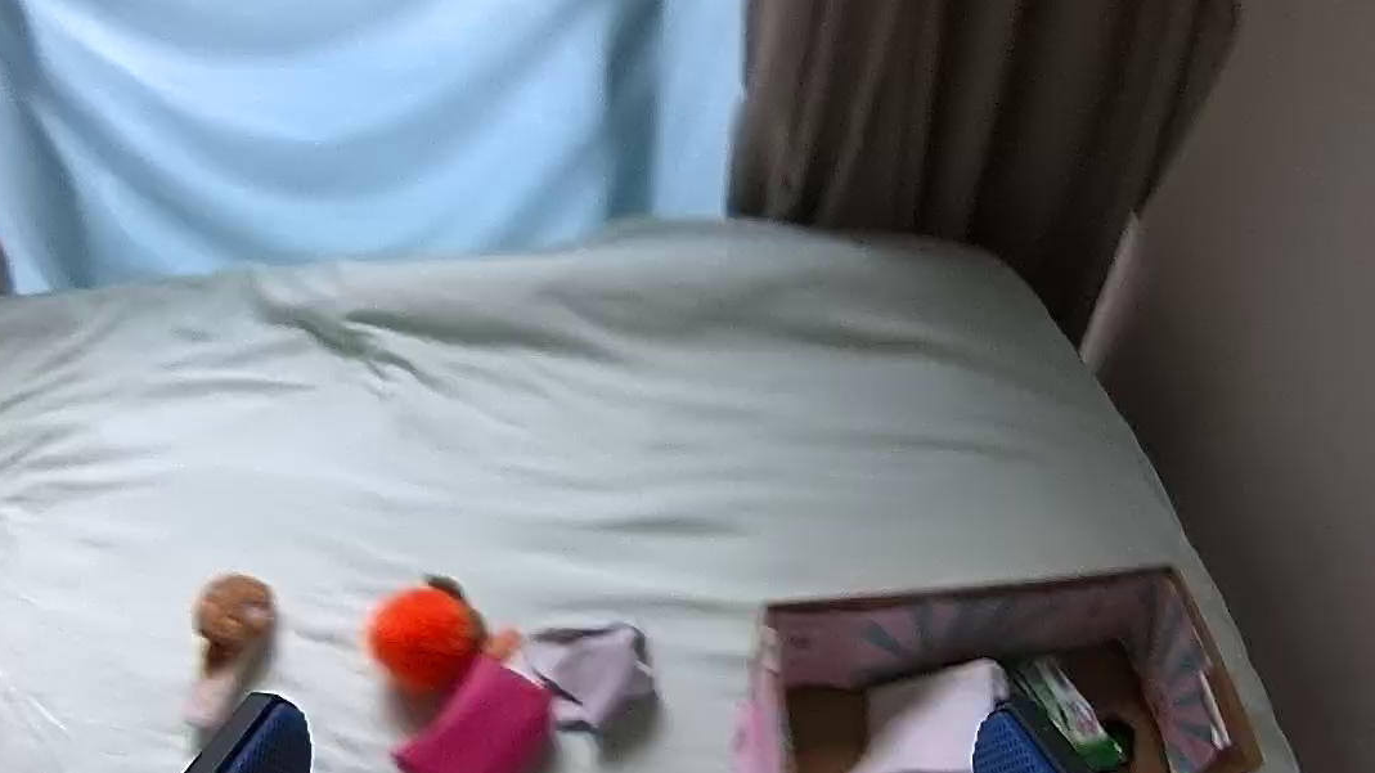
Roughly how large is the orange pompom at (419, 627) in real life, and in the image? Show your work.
Physical span ≈ 7.0 cm
Edge pixels: (394, 595), (459, 677)
Span in the image = sqrt((459 - 394)^2 + (677 - 595)^2) = 105 px
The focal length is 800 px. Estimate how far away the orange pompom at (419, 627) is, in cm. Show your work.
Distance from the camera = focal length * physical span / span in the image = 800 * 7.0 / 105 = 53.3 cm
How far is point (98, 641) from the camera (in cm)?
52.5
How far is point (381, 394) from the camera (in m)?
0.724
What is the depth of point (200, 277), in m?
0.853
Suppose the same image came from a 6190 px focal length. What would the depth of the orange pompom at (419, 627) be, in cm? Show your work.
Distance from the camera = focal length * physical span / span in the image = 6190 * 7.0 / 105 = 412.7 cm
